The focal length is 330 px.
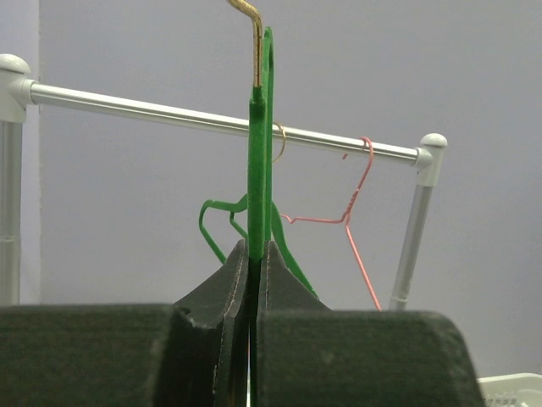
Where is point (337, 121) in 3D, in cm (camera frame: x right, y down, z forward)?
(12.0, -16.1, 62.1)

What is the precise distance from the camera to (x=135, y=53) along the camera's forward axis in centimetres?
54.8

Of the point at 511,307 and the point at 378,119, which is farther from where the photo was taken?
the point at 511,307

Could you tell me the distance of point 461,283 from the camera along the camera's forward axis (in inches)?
29.65

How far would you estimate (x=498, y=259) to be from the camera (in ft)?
2.46

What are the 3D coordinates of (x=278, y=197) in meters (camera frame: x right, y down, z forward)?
(0.010, -0.020, 0.647)

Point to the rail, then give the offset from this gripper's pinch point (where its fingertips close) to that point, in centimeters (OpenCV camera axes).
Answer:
(169,112), offset (-10.4, -12.0, 20.5)

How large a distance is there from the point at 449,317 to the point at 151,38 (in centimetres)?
84.9

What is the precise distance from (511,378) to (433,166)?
537 millimetres

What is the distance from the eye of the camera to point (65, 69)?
540 mm

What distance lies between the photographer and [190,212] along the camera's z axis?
640 millimetres

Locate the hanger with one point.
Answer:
[257, 161]

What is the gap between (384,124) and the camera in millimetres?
633

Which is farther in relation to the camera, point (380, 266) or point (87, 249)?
point (380, 266)

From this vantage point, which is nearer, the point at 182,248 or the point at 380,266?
the point at 182,248

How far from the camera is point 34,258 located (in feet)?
1.95

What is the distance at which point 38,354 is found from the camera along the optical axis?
30 mm

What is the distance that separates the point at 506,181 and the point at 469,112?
18.0 cm

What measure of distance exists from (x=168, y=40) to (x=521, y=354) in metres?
1.07
